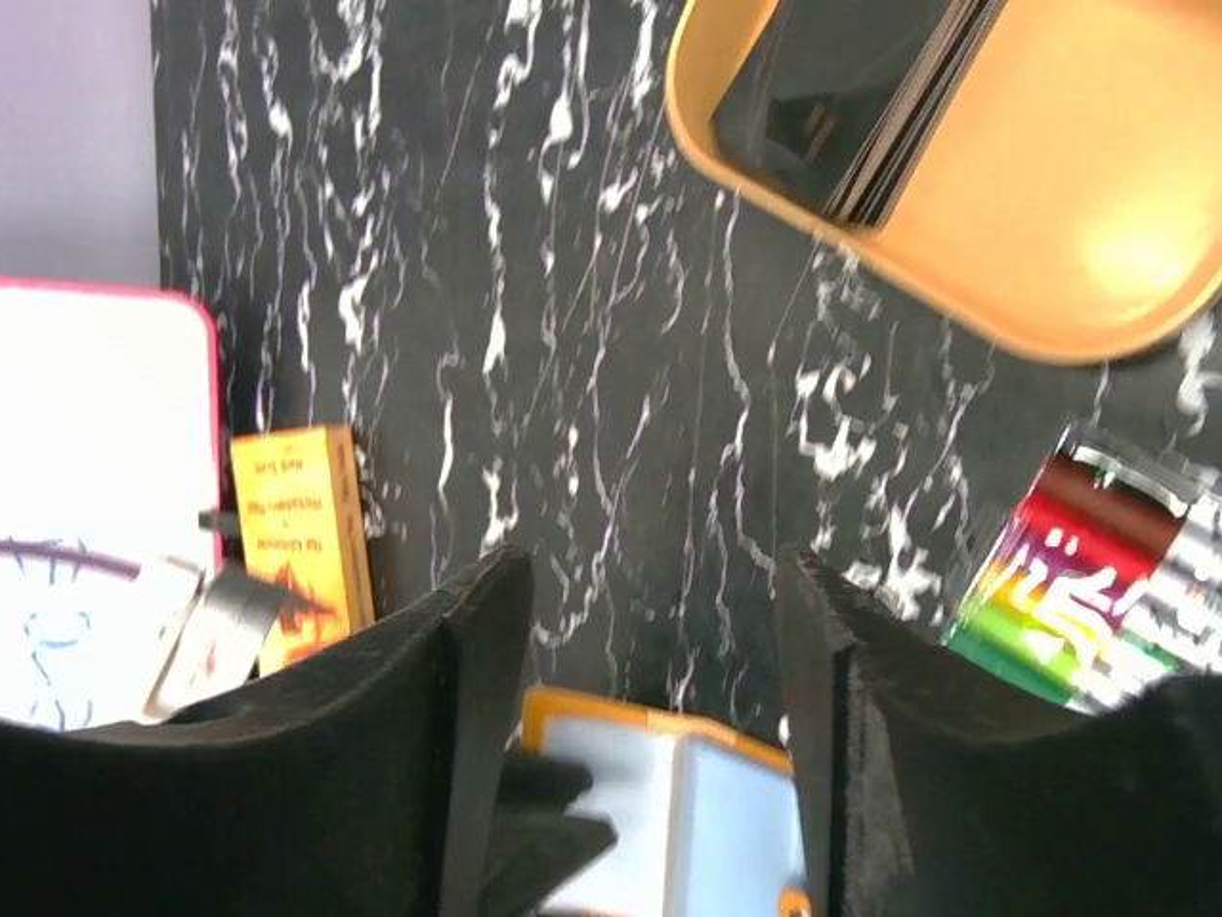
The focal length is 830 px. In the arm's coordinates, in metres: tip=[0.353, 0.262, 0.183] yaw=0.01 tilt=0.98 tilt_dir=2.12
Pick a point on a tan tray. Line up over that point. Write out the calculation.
Tan tray: at (1131, 132)
Where the gripper would land: (962, 486)
Error right in the image ≈ 0.051 m
Error up in the image ≈ 0.107 m
Image right, in the arm's axes = (cos(yaw), sin(yaw)) = (cos(0.01), sin(0.01)) = (1.000, 0.010)
Image up, in the arm's axes = (-sin(yaw), cos(yaw)) = (-0.010, 1.000)
Move = error right · image right + error up · image up = 0.051 · (1.000, 0.010) + 0.107 · (-0.010, 1.000) = (0.050, 0.108) m
Target = tip + move = (0.353, 0.262) + (0.050, 0.108) = (0.403, 0.370) m
Distance to move = √(0.050² + 0.108²) = 0.119 m
Lined up already (within 0.02 m)? 0.119 ≥ 0.02, so no
